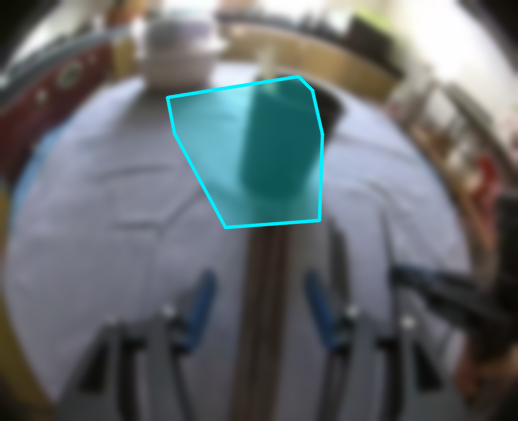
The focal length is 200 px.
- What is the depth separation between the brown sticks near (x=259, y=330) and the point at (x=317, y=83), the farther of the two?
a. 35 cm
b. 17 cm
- a
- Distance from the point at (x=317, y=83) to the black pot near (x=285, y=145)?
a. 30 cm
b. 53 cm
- b
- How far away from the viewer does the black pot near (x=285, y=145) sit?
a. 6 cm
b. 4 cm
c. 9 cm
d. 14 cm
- d
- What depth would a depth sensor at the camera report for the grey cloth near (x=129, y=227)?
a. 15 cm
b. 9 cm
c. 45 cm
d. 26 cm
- a
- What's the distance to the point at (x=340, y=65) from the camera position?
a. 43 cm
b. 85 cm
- b
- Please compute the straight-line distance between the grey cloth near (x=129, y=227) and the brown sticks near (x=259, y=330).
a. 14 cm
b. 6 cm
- a
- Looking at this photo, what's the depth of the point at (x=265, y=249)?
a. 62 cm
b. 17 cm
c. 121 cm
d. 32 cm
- b
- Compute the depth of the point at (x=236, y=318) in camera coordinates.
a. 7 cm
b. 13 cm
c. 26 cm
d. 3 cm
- b
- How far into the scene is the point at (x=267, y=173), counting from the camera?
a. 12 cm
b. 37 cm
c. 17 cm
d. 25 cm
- c
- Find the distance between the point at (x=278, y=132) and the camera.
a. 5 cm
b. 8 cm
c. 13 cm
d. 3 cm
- c
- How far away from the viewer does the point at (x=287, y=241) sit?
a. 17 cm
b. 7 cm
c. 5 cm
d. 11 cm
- a
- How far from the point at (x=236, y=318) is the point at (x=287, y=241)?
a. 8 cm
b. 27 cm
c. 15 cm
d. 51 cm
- a
